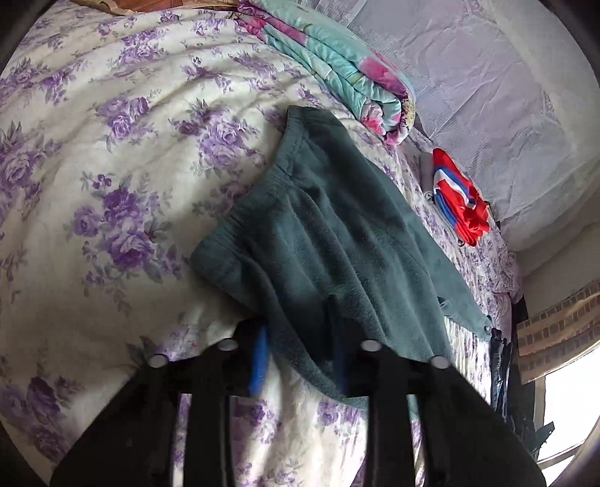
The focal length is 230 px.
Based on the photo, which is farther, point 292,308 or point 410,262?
point 410,262

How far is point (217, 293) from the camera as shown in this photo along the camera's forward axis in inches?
4.09

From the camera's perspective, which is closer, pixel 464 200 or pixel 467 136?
pixel 464 200

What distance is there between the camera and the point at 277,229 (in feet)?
0.42

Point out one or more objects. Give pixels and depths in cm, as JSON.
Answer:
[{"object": "folded turquoise floral quilt", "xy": [330, 64], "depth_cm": 31.6}, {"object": "floral bedspread", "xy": [113, 150], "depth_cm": 8.8}]

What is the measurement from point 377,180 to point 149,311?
19.3 centimetres

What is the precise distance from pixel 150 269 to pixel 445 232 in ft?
1.83

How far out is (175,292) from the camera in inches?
3.55

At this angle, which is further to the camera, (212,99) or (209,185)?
(212,99)

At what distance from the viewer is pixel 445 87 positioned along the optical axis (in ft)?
1.66

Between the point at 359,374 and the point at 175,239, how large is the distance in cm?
9.8

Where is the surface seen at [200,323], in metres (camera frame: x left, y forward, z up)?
(0.044, 0.093, -0.035)

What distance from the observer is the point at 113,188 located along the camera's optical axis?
0.265ft

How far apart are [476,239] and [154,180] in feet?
2.14

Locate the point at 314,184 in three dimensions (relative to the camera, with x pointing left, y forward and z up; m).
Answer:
(-0.013, 0.176, 0.049)

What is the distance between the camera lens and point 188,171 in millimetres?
116

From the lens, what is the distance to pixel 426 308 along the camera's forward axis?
0.18 meters

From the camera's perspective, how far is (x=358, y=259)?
0.16 metres
